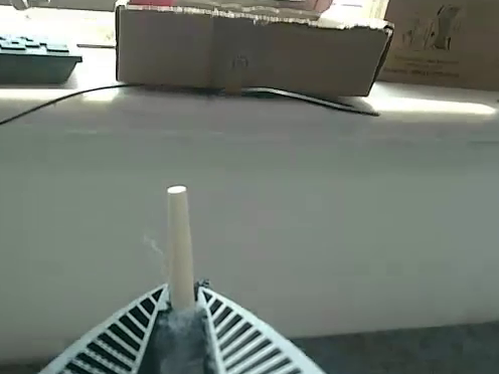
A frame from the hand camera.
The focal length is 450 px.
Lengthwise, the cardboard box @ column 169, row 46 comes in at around 18.2 cm.
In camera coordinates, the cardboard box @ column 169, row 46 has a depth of 30.2 cm.
